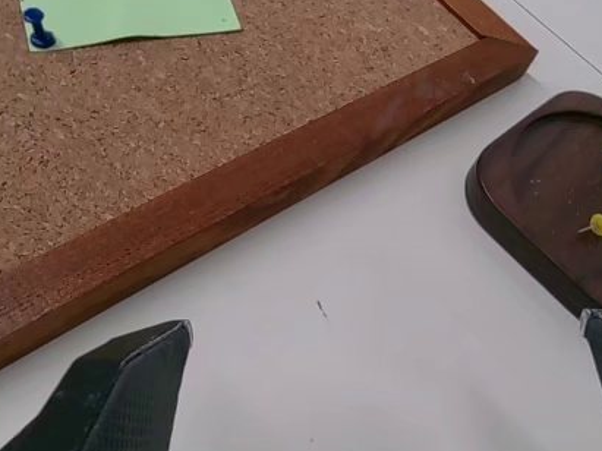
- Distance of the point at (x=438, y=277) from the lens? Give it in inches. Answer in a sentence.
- The point at (x=438, y=277) sits 7.8 inches from the camera.
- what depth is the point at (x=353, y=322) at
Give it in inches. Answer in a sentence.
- As far as I can tell, the point at (x=353, y=322) is 7.2 inches from the camera.
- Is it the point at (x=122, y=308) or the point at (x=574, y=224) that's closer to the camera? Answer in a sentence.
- Between the point at (x=122, y=308) and the point at (x=574, y=224), the one that comes first in depth is the point at (x=122, y=308).
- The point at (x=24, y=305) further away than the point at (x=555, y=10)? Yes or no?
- No.
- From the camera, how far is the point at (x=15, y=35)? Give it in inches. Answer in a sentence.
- Along the camera's viewing axis, the point at (x=15, y=35) is 8.3 inches out.
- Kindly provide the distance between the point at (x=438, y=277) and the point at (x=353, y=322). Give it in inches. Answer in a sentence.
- The distance of the point at (x=438, y=277) from the point at (x=353, y=322) is about 1.4 inches.
